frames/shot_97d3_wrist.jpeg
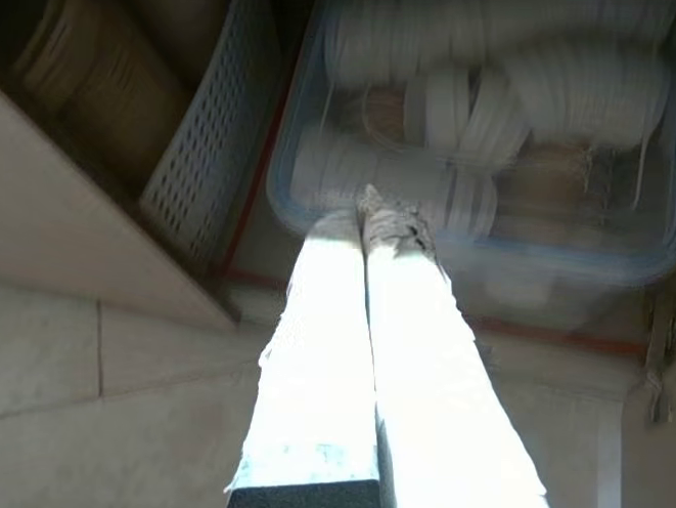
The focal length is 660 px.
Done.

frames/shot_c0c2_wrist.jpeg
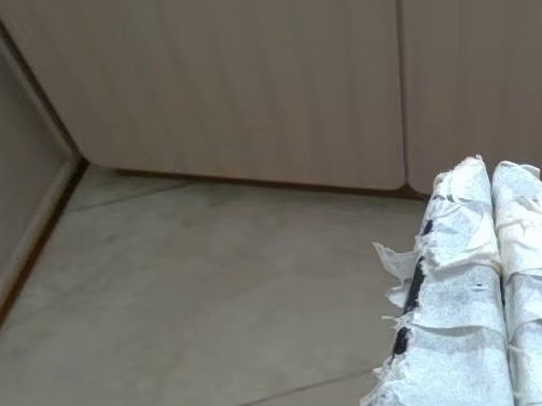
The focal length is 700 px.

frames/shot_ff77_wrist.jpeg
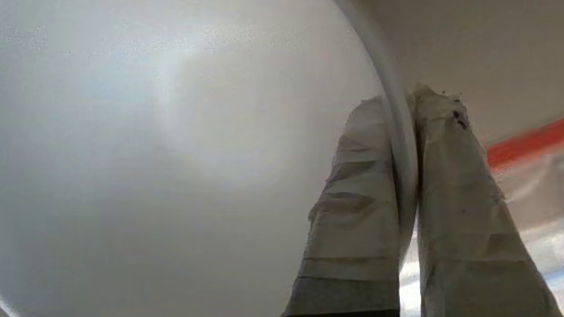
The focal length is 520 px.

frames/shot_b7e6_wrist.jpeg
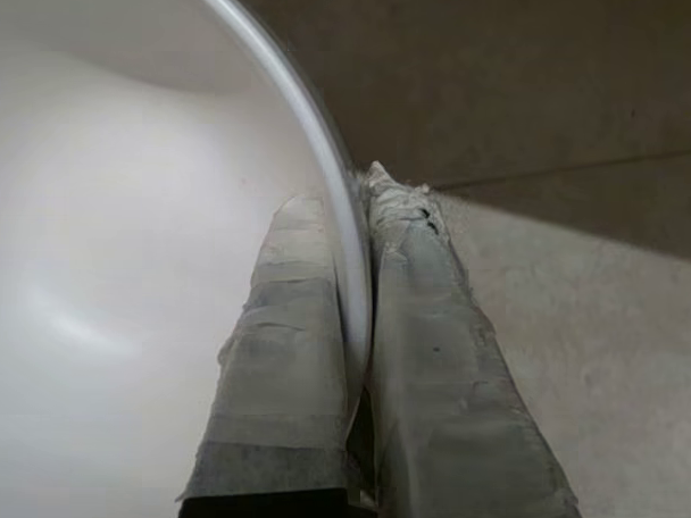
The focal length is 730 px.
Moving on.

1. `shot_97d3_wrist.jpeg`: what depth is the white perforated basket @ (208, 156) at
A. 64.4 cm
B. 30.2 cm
A.
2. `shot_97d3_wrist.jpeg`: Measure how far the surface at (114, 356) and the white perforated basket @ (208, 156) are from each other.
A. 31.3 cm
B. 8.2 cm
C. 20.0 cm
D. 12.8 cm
A.
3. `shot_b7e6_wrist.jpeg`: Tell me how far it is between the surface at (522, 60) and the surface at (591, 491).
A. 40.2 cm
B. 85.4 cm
A.
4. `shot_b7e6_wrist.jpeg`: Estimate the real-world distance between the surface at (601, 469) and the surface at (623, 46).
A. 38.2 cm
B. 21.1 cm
A.
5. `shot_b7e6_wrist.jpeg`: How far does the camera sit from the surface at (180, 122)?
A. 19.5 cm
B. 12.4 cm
B.
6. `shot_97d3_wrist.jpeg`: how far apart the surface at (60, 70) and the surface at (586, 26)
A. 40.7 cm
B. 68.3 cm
A.
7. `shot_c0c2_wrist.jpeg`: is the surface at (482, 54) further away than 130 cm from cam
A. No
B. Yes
A.
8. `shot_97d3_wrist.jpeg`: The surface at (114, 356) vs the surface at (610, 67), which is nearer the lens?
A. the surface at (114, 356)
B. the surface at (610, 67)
B.
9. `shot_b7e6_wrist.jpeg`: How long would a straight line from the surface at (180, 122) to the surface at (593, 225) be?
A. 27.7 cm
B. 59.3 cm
B.
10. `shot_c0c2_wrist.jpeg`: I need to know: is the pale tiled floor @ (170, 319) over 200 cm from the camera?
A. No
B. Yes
A.
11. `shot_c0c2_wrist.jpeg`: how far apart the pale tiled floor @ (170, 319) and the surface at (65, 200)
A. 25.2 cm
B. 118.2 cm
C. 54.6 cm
A.
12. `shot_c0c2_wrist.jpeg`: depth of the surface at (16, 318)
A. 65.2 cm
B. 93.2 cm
B.
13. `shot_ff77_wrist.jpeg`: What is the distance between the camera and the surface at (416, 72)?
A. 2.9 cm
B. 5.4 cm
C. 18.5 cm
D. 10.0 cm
C.
